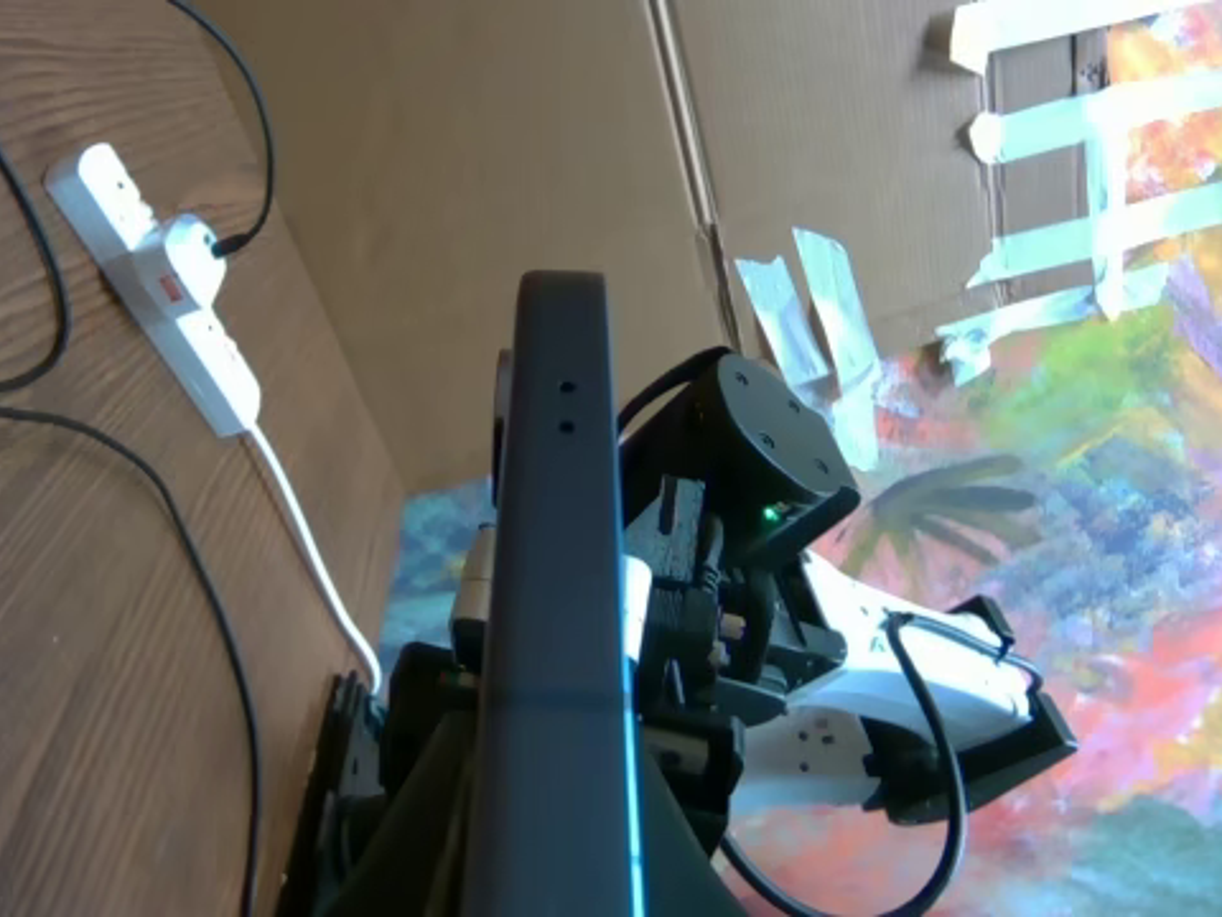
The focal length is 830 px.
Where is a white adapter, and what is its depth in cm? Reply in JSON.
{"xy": [154, 255], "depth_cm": 50.0}
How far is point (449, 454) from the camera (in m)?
1.044
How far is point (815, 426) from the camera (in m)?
0.274
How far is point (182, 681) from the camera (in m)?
0.467
